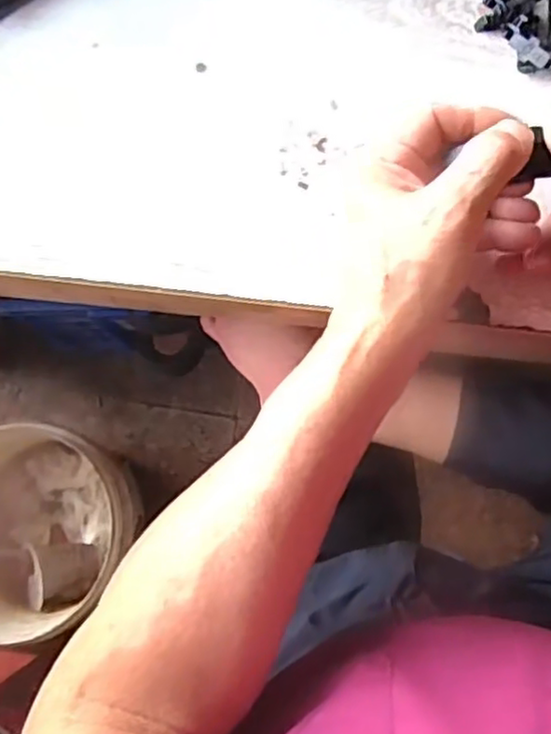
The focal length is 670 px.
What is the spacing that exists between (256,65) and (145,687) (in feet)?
1.096

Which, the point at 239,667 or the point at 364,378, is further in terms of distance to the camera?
the point at 239,667

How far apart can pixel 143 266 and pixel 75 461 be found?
739 millimetres

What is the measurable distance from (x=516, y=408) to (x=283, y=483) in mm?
305

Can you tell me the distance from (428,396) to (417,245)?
28.4 cm

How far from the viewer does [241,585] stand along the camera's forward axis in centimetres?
31.3

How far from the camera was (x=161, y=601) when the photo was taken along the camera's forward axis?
316 millimetres

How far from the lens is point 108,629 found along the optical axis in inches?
12.66

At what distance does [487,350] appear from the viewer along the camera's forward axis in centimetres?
52.3

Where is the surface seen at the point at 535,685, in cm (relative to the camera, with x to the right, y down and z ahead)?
(12.2, 14.8, 31.9)

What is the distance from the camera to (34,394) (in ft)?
3.716

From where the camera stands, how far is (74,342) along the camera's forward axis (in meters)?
1.077

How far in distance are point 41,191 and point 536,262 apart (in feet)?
0.917

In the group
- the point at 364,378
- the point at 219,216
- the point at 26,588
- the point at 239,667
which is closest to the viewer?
the point at 364,378

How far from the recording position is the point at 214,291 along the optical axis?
0.368 m

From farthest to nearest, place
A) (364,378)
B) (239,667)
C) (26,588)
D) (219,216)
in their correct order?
(26,588) → (219,216) → (239,667) → (364,378)

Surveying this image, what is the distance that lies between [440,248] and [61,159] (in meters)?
0.236

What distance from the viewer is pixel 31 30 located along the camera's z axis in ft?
1.304

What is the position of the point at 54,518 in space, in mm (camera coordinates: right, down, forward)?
(-328, 223, 1030)

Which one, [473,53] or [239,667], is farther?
[473,53]

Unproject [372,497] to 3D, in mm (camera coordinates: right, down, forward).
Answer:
(82, 110, 572)

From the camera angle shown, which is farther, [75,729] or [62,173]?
[62,173]

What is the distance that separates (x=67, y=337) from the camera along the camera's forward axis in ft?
3.522
